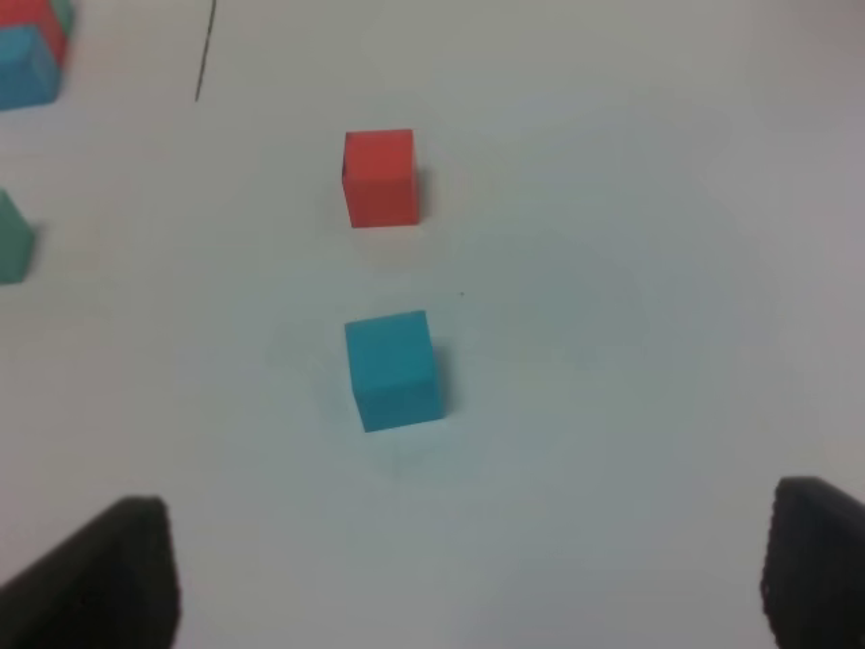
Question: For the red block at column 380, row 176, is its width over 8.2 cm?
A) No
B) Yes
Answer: A

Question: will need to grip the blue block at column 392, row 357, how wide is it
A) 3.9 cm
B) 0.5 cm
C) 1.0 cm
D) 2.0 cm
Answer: A

